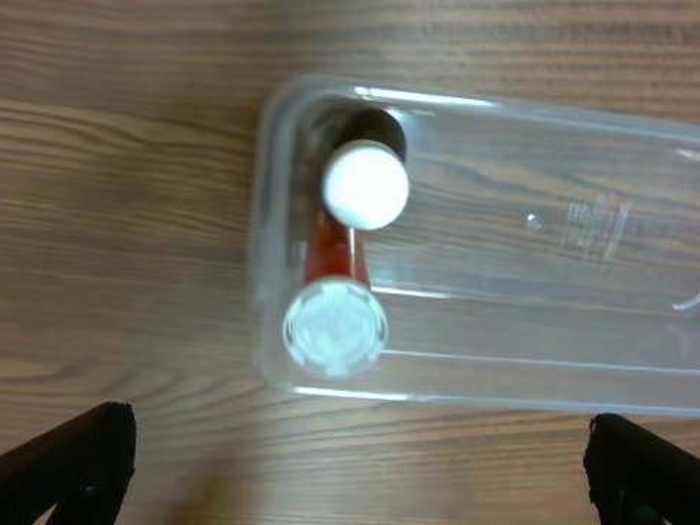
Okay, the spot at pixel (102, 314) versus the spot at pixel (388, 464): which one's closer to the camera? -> the spot at pixel (102, 314)
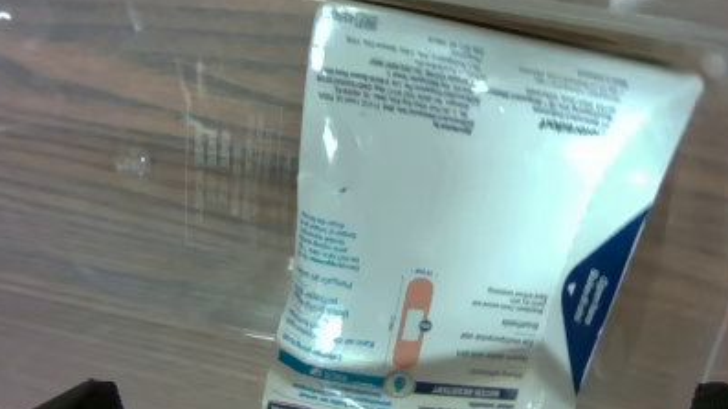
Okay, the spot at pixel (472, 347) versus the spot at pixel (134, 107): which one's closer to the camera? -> the spot at pixel (472, 347)
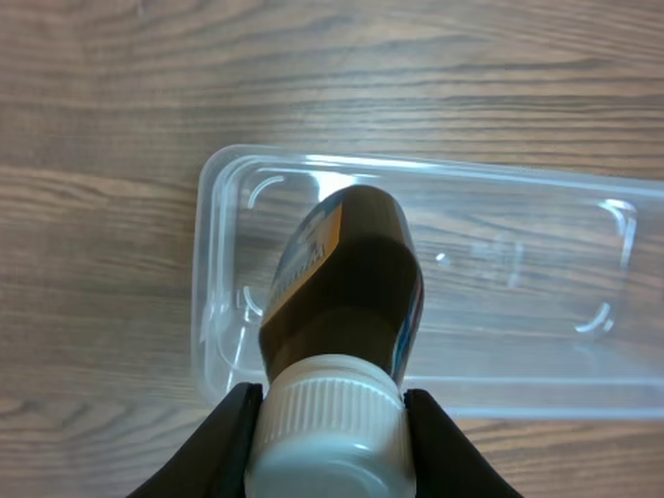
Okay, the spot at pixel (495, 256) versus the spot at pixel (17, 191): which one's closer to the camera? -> the spot at pixel (17, 191)
